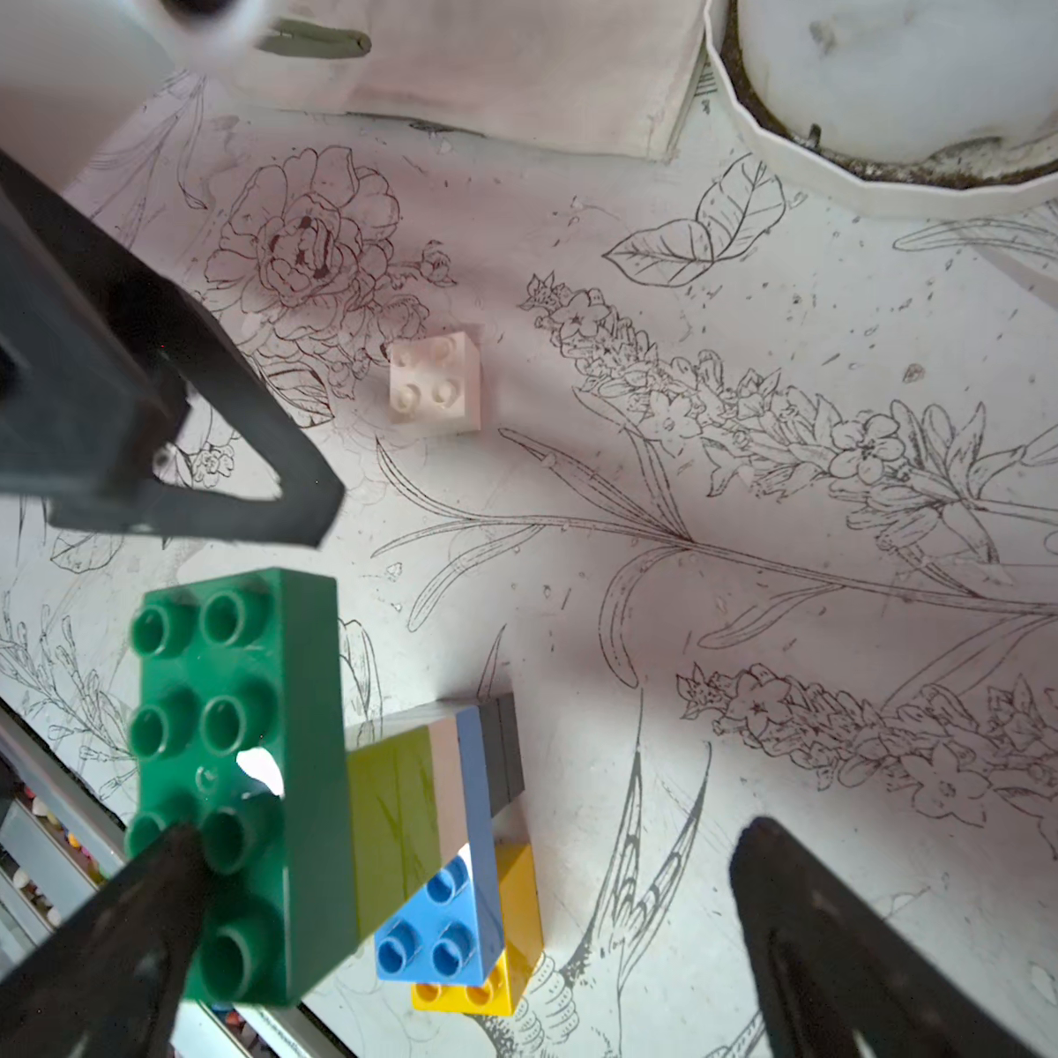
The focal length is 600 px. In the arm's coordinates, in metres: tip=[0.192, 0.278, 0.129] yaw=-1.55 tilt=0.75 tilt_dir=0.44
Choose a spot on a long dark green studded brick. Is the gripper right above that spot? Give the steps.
Long dark green studded brick: pixel (234, 641)
Where the gripper would land: (598, 748)
Error right in the image: about -0.025 m
Error up in the image: about 0.032 m
Image right, in the arm's axes = (cos(yaw), sin(yaw)) = (cos(-1.55), sin(-1.55)) = (0.021, -1.000)
Image up, in the arm's axes = (-sin(yaw), cos(yaw)) = (1.000, 0.021)
Move = error right * image right + error up * image up = -0.025 * (0.021, -1.000) + 0.032 * (1.000, 0.021) = (0.031, 0.026) m
New position = tip + move = (0.192, 0.278) + (0.031, 0.026) = (0.223, 0.304) m
Distance to move = sqrt(0.031^2 + 0.026^2) = 0.040 m
Lined up (within 0.02 m)? 0.040 >= 0.02, so no
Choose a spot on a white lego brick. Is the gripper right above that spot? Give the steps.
White lego brick: pixel (435, 365)
Where the gripper would land: (598, 748)
Error right in the image: about -0.053 m
Error up in the image: about 0.132 m
Image right, in the arm's axes = (cos(yaw), sin(yaw)) = (cos(-1.55), sin(-1.55)) = (0.021, -1.000)
Image up, in the arm's axes = (-sin(yaw), cos(yaw)) = (1.000, 0.021)
Move = error right * image right + error up * image up = -0.053 * (0.021, -1.000) + 0.132 * (1.000, 0.021) = (0.131, 0.056) m
New position = tip + move = (0.192, 0.278) + (0.131, 0.056) = (0.323, 0.334) m
Distance to move = sqrt(0.131^2 + 0.056^2) = 0.142 m
Lined up (within 0.02 m)? 0.142 >= 0.02, so no
